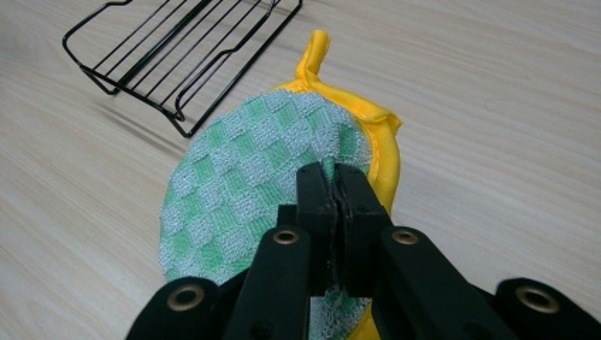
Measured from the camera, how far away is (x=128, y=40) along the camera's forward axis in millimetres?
344

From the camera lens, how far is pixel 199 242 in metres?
0.125

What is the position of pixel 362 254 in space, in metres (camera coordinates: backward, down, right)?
(-0.077, 0.021, 0.015)

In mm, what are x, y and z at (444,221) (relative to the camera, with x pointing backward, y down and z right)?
(-221, 37, 104)

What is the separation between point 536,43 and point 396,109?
0.149 metres

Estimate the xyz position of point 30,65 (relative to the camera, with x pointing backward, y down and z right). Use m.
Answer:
(-0.346, -0.117, -0.304)

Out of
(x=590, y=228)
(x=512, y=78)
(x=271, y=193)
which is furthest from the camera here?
(x=512, y=78)

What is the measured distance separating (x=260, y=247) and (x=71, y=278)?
244 mm

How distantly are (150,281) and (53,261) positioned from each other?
8.8 centimetres

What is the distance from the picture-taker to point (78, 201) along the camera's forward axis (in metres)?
0.263

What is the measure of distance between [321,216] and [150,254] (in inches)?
8.10

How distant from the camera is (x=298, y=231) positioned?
74 mm

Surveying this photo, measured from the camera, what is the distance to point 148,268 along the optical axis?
0.758 ft

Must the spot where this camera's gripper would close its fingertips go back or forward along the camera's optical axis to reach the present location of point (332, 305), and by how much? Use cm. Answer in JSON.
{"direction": "back", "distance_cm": 2.2}

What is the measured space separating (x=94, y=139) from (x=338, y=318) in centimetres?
29.6

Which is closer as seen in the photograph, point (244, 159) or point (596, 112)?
point (244, 159)

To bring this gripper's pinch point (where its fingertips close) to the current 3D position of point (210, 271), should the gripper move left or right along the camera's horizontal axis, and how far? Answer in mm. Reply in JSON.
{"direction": "left", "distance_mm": 43}

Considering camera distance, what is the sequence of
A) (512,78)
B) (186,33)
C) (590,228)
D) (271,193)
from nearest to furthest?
(271,193) → (590,228) → (512,78) → (186,33)

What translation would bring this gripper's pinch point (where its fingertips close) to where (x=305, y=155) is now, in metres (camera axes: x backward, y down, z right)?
(-0.009, -0.012, -0.007)

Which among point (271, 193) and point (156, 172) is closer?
point (271, 193)

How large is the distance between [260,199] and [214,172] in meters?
0.030

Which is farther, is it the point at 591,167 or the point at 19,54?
the point at 19,54

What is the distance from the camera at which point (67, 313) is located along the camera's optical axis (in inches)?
8.81

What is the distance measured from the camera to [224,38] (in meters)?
0.327

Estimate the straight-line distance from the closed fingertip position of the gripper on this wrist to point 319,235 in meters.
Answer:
0.036

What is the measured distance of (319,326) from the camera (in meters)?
0.090

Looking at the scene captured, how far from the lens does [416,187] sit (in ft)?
0.767
